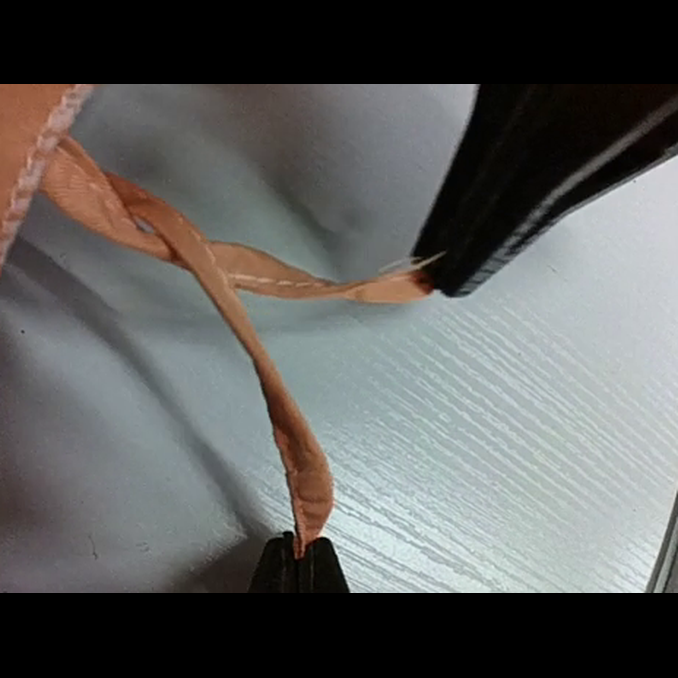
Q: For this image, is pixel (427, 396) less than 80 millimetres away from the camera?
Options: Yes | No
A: No
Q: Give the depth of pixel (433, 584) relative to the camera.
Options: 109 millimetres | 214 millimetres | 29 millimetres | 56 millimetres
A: 109 millimetres
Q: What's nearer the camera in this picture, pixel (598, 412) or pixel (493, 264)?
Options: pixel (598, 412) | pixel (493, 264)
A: pixel (493, 264)
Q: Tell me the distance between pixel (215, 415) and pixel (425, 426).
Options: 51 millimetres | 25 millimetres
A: 51 millimetres
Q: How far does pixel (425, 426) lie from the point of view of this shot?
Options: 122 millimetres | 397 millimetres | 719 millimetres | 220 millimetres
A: 122 millimetres
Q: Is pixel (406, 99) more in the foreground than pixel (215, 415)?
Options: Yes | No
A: No
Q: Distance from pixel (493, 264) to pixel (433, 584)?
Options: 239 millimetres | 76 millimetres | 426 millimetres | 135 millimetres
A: 76 millimetres
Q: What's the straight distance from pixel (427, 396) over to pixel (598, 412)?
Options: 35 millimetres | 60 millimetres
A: 60 millimetres
